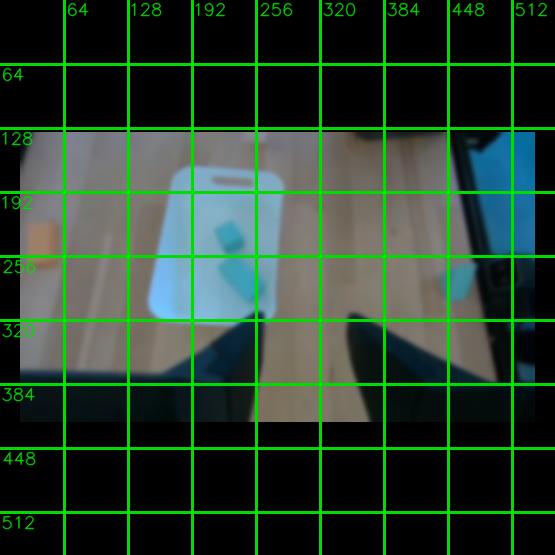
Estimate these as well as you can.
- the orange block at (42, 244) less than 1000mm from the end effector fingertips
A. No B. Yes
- B
